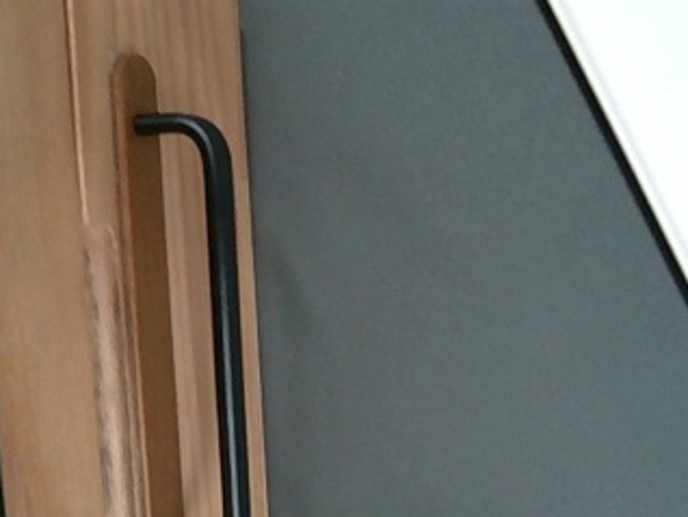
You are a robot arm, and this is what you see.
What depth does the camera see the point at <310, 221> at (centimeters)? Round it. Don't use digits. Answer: Forty-two centimetres.
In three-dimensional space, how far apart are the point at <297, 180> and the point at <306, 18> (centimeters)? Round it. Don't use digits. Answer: Eight centimetres.
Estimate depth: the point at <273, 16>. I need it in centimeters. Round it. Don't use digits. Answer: Forty-one centimetres.
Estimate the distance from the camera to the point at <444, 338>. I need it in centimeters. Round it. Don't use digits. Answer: Forty-two centimetres.
